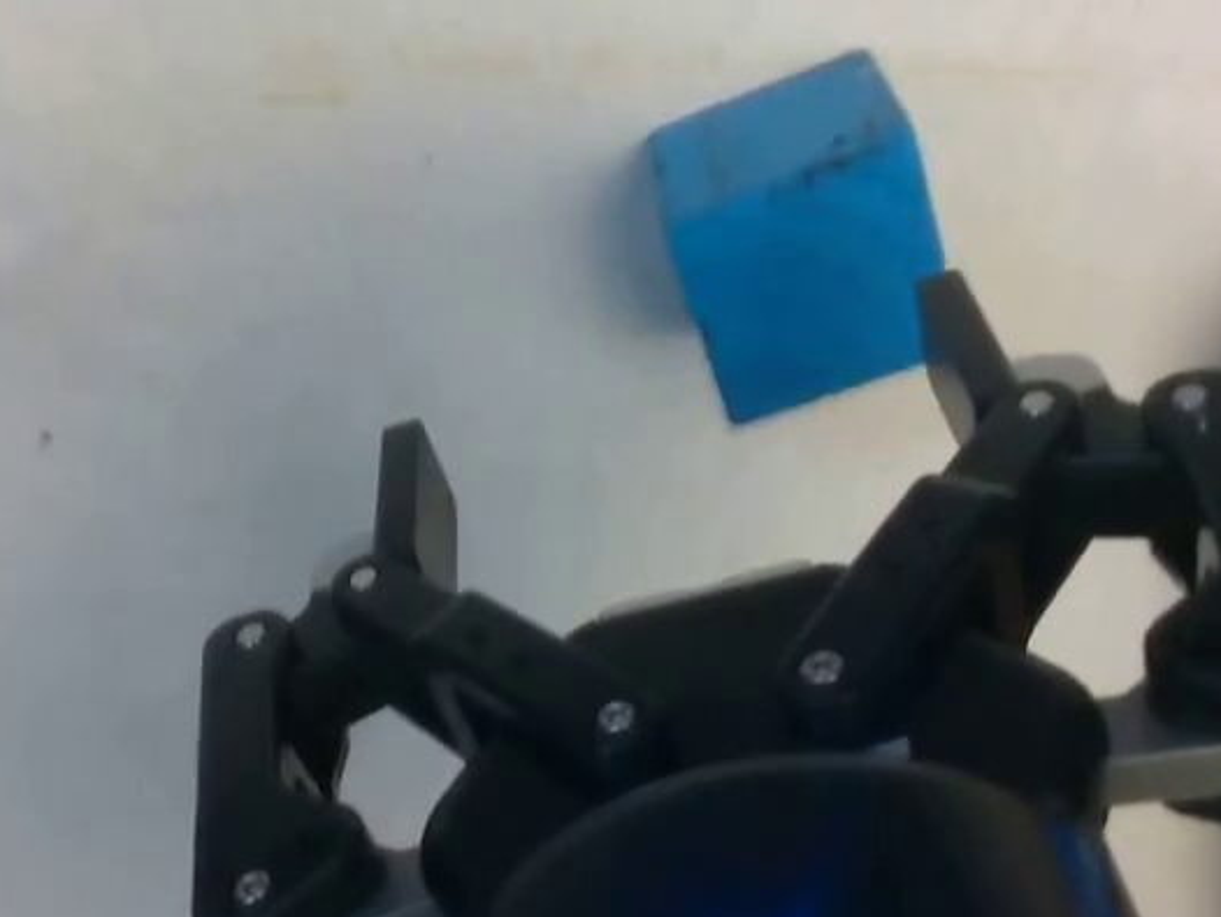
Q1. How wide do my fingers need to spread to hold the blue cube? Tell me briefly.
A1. Looks like 4.8 centimetres.

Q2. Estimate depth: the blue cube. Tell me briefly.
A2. 26.8 centimetres, roughly.

